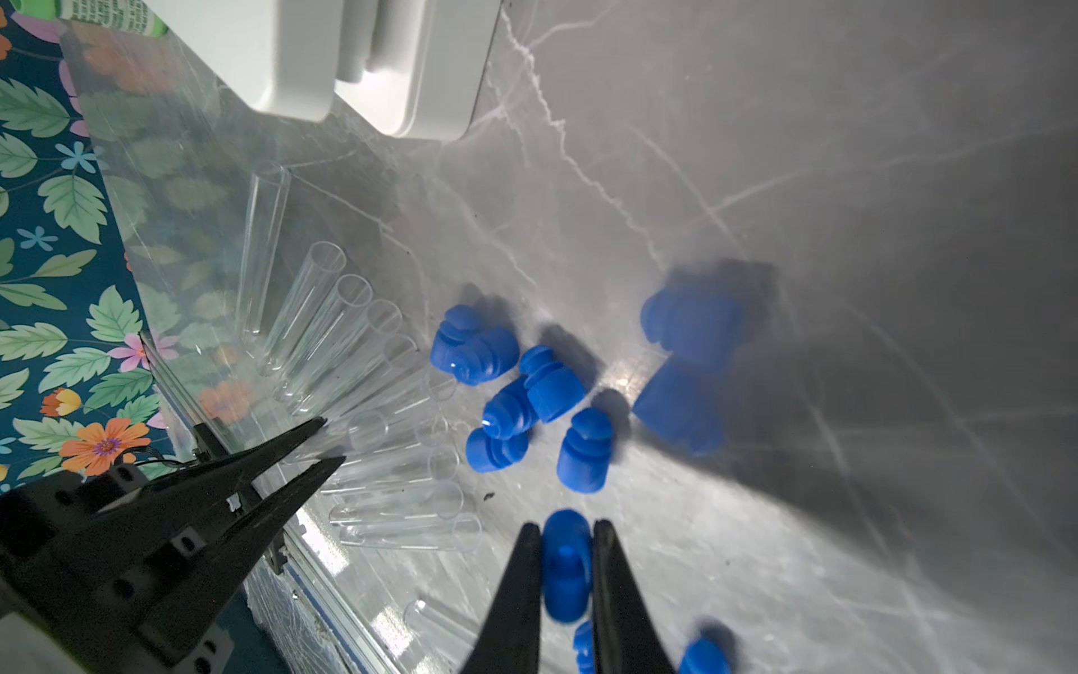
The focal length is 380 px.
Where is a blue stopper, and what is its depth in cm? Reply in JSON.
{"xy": [589, 438], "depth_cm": 11.0}
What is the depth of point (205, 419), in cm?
45.2
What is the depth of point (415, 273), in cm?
15.2
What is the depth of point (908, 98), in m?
0.064
